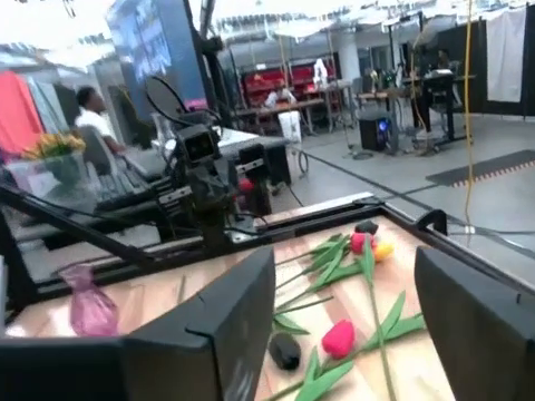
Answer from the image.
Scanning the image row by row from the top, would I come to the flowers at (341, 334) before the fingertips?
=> no
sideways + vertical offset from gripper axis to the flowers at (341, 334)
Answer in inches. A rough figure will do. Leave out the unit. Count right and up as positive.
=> 1, -9
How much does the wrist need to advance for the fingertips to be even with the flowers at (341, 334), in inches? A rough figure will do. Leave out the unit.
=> 10
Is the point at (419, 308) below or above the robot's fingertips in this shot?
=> below
